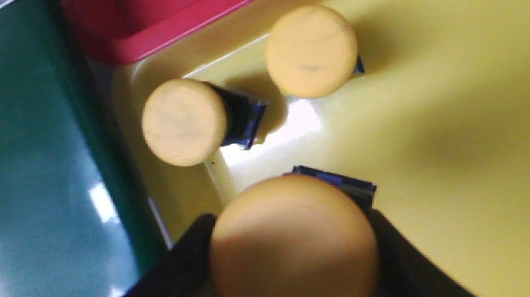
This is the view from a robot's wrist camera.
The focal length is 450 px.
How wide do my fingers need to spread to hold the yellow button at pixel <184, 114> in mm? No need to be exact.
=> approx. 40 millimetres
